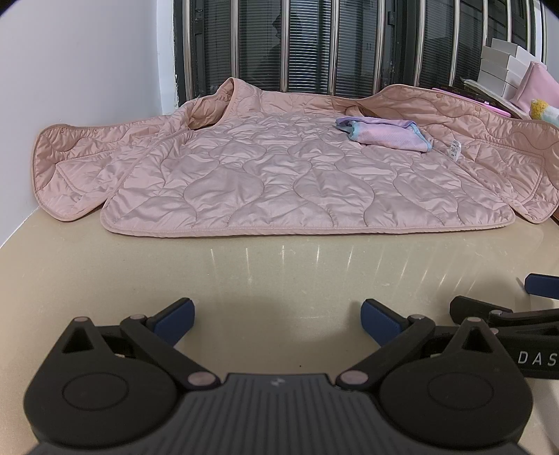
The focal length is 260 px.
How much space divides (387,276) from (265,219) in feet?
0.36

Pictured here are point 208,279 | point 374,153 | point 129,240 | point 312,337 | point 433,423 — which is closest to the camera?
point 433,423

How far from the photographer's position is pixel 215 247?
0.21 metres

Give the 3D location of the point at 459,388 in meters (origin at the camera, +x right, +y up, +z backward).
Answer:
(0.045, -0.037, -0.045)

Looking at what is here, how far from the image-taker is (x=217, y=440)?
39mm

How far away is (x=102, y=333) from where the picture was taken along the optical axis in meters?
0.08

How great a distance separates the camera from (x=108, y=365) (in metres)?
0.05

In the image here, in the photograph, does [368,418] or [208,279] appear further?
[208,279]

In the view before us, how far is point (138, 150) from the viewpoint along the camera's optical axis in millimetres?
387

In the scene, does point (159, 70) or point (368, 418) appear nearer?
point (368, 418)

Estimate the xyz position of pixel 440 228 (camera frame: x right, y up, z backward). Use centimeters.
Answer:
(15.9, 1.0, -22.2)

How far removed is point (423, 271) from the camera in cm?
18.4

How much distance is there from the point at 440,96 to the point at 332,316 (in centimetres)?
56.2

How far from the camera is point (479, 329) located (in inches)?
2.71

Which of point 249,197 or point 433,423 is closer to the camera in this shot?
point 433,423

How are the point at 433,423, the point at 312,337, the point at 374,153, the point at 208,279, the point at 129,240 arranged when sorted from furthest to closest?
the point at 374,153 → the point at 129,240 → the point at 208,279 → the point at 312,337 → the point at 433,423

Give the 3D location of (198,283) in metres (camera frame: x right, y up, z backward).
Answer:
(-0.056, -0.031, -0.176)

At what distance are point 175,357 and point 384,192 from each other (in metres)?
0.26

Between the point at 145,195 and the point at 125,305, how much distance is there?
143 mm

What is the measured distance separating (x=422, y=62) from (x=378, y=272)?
74.4 cm

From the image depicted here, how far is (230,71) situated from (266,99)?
0.15 m

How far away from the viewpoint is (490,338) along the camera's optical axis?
6.2 cm

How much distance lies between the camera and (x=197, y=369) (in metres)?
0.06
